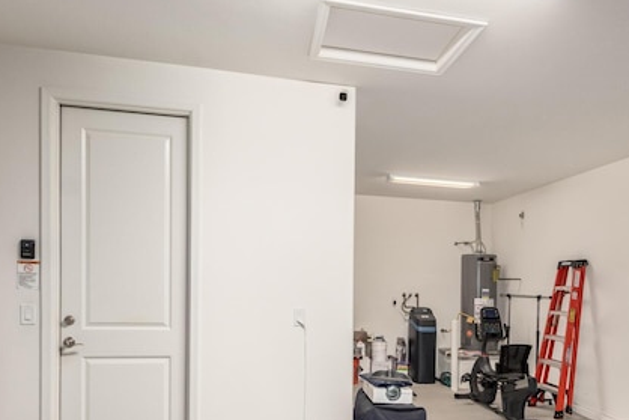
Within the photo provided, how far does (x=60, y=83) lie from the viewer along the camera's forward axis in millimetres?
3071

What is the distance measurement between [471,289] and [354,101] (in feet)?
14.5

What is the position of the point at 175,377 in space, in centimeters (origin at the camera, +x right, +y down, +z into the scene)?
(-90, 110, 304)

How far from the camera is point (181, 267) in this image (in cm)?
312

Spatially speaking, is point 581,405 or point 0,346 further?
point 581,405

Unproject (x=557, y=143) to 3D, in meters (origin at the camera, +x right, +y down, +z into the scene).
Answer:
(2.31, -0.63, 4.20)

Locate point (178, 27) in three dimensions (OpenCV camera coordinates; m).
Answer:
(-0.72, -0.97, 2.65)

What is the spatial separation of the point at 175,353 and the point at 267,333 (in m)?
0.60

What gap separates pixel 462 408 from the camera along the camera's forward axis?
16.6 ft

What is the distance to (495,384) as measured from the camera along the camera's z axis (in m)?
4.76

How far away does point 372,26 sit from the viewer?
2484 mm

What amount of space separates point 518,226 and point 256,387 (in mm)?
4961

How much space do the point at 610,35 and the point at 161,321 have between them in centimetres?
311

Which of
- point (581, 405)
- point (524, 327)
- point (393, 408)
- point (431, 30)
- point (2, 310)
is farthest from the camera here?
point (524, 327)

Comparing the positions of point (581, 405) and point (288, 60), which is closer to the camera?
point (288, 60)

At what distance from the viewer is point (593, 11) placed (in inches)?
83.9

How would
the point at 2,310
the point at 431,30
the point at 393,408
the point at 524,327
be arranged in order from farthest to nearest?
1. the point at 524,327
2. the point at 393,408
3. the point at 2,310
4. the point at 431,30

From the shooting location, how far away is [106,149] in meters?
3.15

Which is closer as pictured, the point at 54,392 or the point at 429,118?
the point at 54,392

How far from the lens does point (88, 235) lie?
3080mm

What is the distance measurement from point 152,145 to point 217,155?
0.43 m

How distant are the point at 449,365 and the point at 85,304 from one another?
531 centimetres

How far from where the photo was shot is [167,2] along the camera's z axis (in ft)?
7.88
